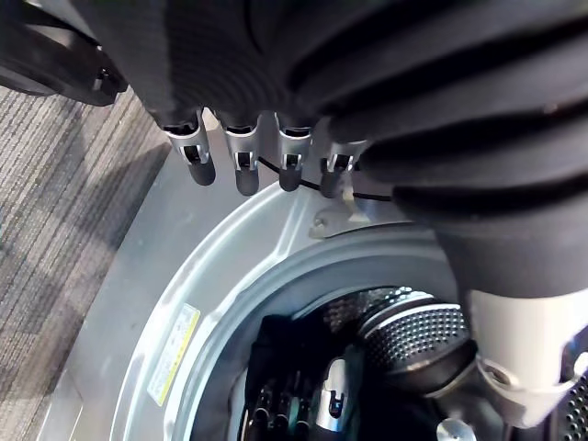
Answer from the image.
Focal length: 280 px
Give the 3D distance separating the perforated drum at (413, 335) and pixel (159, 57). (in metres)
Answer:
roughly 0.675 metres
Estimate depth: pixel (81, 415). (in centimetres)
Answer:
roughly 33.2 centimetres
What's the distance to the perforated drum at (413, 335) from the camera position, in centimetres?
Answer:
roughly 61.4 centimetres
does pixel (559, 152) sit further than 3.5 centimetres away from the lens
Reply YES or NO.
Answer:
YES
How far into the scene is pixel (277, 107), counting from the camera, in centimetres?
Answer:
roughly 8.4 centimetres
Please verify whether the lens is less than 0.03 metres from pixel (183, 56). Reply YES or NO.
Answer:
NO
